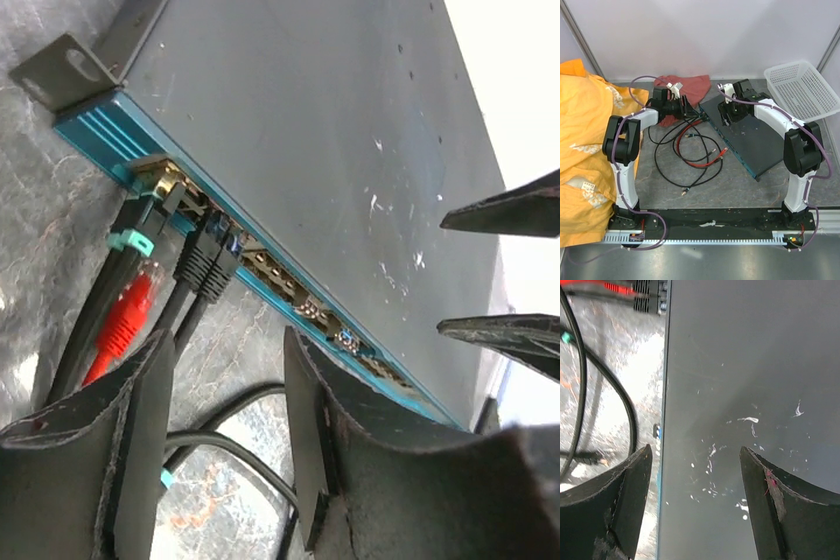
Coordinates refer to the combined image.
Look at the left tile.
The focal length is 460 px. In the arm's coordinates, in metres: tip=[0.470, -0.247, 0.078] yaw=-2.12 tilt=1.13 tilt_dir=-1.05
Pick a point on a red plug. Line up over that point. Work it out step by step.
Red plug: at (123, 325)
Where the gripper would land: (130, 331)
Offset right in the image ≈ -0.003 m
Offset up in the image ≈ 0.003 m
Image right, in the arm's axes = (cos(yaw), sin(yaw)) = (cos(-2.12), sin(-2.12)) = (-0.522, -0.853)
Image up, in the arm's axes = (-sin(yaw), cos(yaw)) = (0.853, -0.522)
Move = offset right * image right + offset up * image up = -0.003 * (-0.522, -0.853) + 0.003 * (0.853, -0.522) = (0.004, 0.001) m
Target = tip + move = (0.470, -0.247) + (0.004, 0.001) = (0.474, -0.246) m
Length of the move = sqrt(0.004^2 + 0.001^2) = 0.004 m
Lined up before the move (within 0.02 m)? 0.004 < 0.02, so yes
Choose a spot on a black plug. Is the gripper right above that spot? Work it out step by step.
Black plug: at (208, 259)
Where the gripper would land: (130, 331)
Offset right in the image ≈ 0.024 m
Offset up in the image ≈ 0.030 m
Image right, in the arm's axes = (cos(yaw), sin(yaw)) = (cos(-2.12), sin(-2.12)) = (-0.522, -0.853)
Image up, in the arm's axes = (-sin(yaw), cos(yaw)) = (0.853, -0.522)
Move = offset right * image right + offset up * image up = 0.024 * (-0.522, -0.853) + 0.030 * (0.853, -0.522) = (0.013, -0.036) m
Target = tip + move = (0.470, -0.247) + (0.013, -0.036) = (0.483, -0.283) m
Length of the move = sqrt(0.013^2 + (-0.036)^2) = 0.038 m
Lined up (within 0.02 m)? 0.038 >= 0.02, so no
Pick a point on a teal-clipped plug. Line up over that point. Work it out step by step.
Teal-clipped plug: at (133, 241)
Where the gripper would land: (130, 331)
Offset right in the image ≈ -0.014 m
Offset up in the image ≈ 0.034 m
Image right, in the arm's axes = (cos(yaw), sin(yaw)) = (cos(-2.12), sin(-2.12)) = (-0.522, -0.853)
Image up, in the arm's axes = (-sin(yaw), cos(yaw)) = (0.853, -0.522)
Move = offset right * image right + offset up * image up = -0.014 * (-0.522, -0.853) + 0.034 * (0.853, -0.522) = (0.036, -0.006) m
Target = tip + move = (0.470, -0.247) + (0.036, -0.006) = (0.506, -0.253) m
Length of the move = sqrt(0.036^2 + (-0.006)^2) = 0.036 m
Lined up before the move (within 0.02 m)? 0.036 >= 0.02, so no
